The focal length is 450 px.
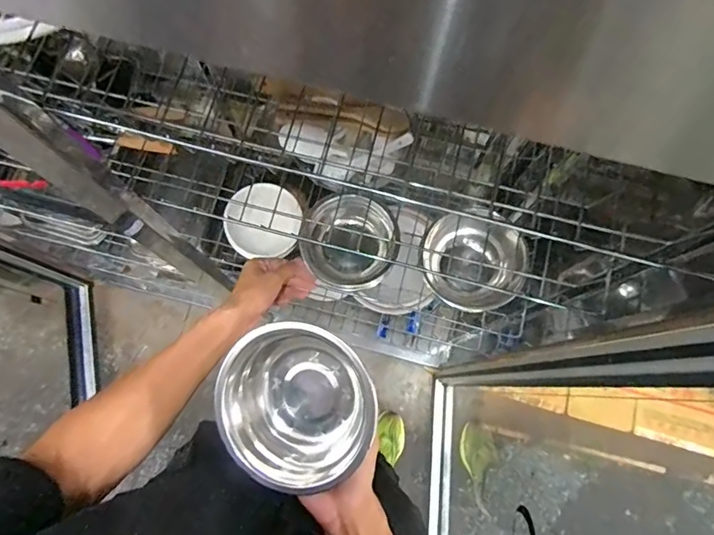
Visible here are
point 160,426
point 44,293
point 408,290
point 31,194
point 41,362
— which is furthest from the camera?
point 41,362

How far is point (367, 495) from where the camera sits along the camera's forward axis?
0.424 m

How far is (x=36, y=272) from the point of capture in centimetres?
122.8

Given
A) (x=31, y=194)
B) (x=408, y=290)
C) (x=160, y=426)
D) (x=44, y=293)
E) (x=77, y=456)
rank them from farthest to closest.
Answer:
(x=44, y=293), (x=31, y=194), (x=408, y=290), (x=160, y=426), (x=77, y=456)

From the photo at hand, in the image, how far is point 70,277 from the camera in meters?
1.295

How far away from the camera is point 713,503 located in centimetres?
133.1

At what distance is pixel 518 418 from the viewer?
1387mm

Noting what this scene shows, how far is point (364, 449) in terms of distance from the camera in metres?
0.394

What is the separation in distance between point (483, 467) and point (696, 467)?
64.5 centimetres

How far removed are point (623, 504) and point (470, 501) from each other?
1.531ft

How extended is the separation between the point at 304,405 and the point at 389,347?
0.835m

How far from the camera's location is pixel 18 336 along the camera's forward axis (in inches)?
56.46

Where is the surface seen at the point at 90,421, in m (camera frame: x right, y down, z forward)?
(-0.250, 0.145, 0.423)

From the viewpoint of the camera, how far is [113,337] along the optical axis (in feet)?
4.847

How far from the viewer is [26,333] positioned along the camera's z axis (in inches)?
56.49

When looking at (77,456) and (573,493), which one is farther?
(573,493)

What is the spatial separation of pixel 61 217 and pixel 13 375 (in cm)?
85.3

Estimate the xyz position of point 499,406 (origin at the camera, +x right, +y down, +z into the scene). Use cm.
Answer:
(43.1, 42.1, 137.0)

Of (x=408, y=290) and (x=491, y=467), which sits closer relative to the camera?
(x=408, y=290)

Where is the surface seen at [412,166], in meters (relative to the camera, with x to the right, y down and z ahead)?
(0.094, -0.172, 0.766)

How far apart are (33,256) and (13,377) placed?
536mm

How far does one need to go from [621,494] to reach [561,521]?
20.0 centimetres

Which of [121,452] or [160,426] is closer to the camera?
[121,452]
